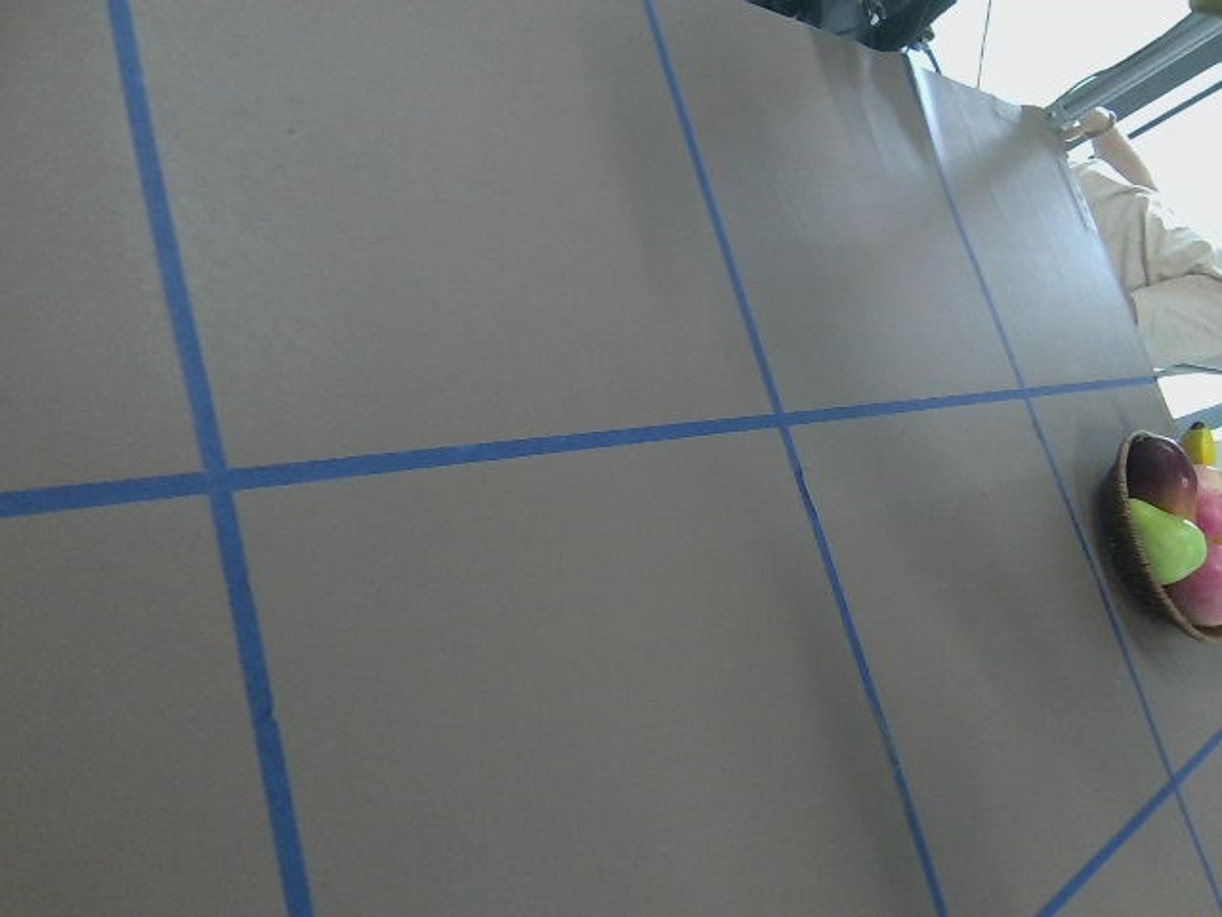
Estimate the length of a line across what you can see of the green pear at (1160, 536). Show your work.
Real size ≈ 5.5 cm
Opposite edges: (1140, 546), (1192, 522)
Size in the image = √((1192 - 1140)² + (546 - 522)²) = 57 px
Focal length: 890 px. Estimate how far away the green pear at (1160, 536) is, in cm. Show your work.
Distance from the camera = focal length · real size / size in the image = 890 · 5.5 / 57 = 85.9 cm
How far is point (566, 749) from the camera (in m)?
0.449
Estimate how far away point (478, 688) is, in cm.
43.0
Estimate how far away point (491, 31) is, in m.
0.585
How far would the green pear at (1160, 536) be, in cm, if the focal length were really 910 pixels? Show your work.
Distance from the camera = focal length · real size / size in the image = 910 · 5.5 / 57 = 87.8 cm
